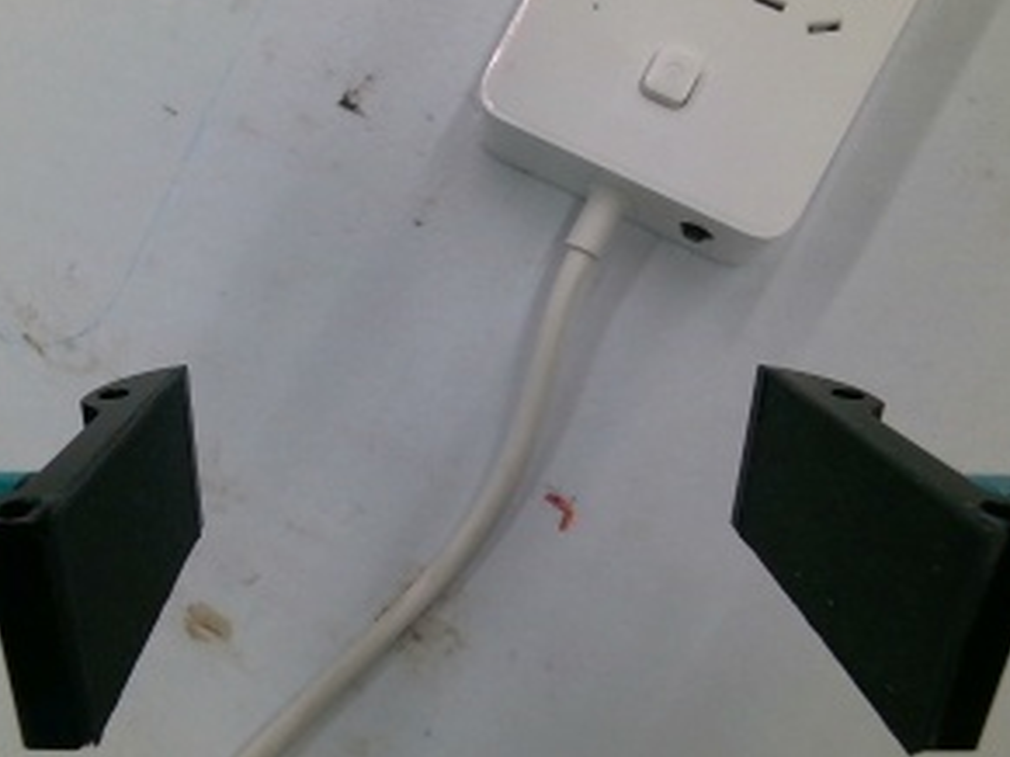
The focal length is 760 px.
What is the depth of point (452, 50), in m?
0.225
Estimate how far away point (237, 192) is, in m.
0.233
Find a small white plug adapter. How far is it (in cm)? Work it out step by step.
Pixel: (675, 95)
Opposite edges: (491, 123), (852, 123)
Apparent size = 852 - 491 = 361 px
True size ≈ 8.7 cm
Distance from the camera = focal length * true size / apparent size = 760 * 8.7 / 361 = 18.3 cm
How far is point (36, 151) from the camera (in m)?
0.244
